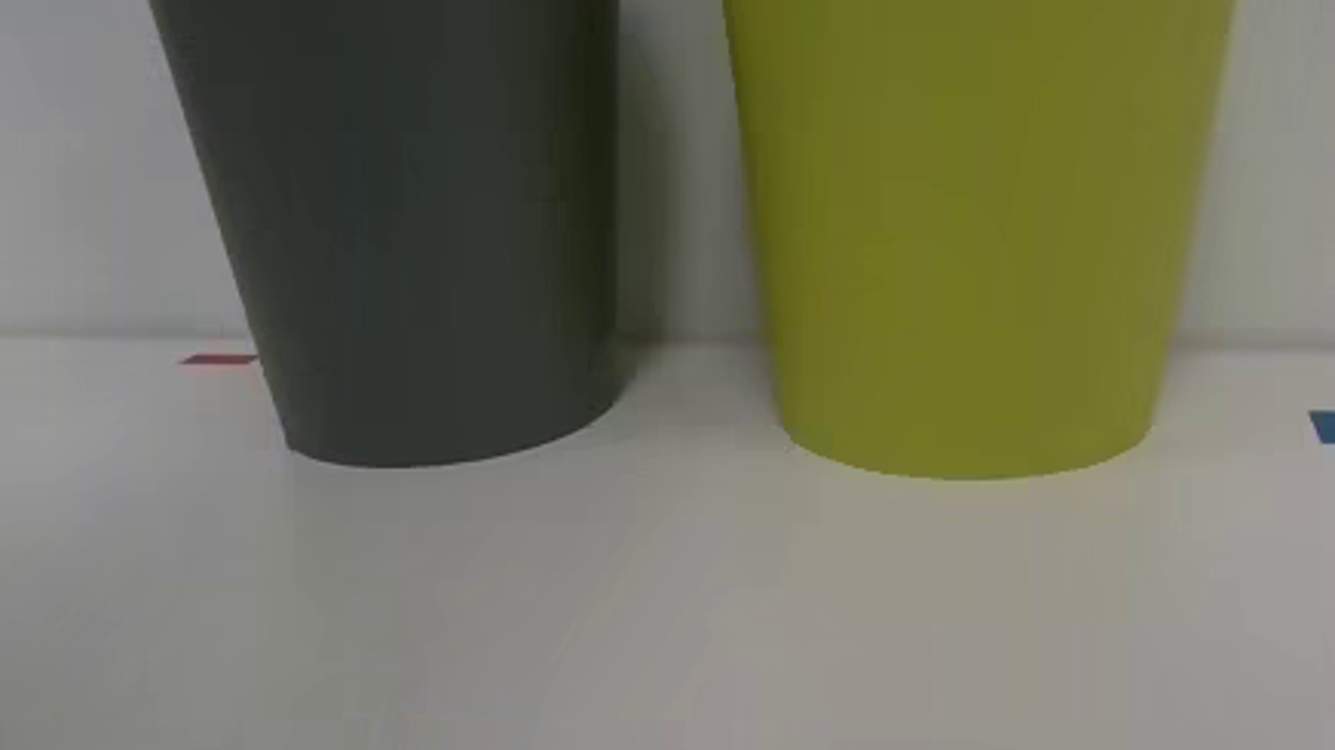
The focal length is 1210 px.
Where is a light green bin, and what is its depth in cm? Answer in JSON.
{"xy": [978, 90], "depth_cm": 38.8}
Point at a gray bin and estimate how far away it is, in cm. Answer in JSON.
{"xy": [402, 127], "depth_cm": 44.0}
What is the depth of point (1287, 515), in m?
0.409
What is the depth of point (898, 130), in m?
0.401
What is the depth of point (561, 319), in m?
0.507
